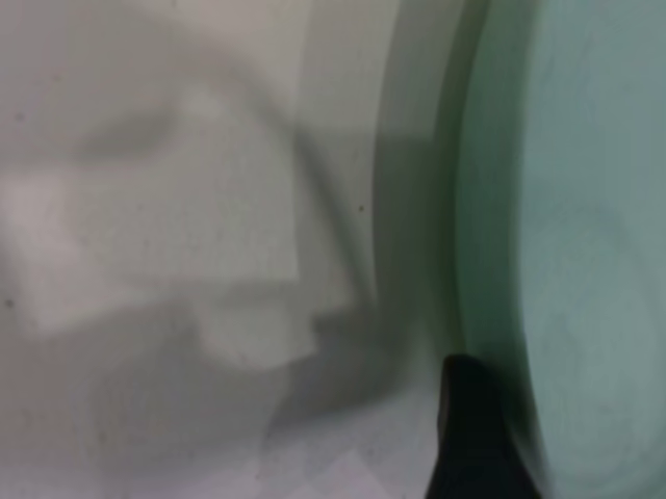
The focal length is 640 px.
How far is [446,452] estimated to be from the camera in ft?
0.303

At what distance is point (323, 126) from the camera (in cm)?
11.7

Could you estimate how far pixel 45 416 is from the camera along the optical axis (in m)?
0.096

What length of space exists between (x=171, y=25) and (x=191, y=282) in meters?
0.041

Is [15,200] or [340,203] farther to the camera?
[340,203]

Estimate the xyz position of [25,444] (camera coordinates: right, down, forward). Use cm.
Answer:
(-4.6, 2.8, 9.5)

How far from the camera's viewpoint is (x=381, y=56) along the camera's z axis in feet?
0.389

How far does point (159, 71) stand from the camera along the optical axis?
0.099 metres

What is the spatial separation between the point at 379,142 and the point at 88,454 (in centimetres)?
7.3

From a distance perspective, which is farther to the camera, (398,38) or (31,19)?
(398,38)

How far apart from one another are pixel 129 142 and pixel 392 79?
1.96 inches

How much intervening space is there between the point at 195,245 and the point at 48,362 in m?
0.028

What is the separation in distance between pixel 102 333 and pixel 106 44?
0.143 ft

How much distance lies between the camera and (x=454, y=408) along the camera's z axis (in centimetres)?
10.4

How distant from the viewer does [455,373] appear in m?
0.116

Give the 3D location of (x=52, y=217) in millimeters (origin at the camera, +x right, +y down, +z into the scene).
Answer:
(-42, -6, 93)

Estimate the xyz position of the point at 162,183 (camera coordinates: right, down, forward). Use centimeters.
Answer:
(-2.8, -1.2, 10.2)

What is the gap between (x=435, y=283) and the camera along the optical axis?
0.132 meters

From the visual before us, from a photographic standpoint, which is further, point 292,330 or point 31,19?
point 292,330

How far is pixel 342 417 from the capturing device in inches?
5.19

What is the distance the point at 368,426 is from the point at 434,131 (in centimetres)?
6.3
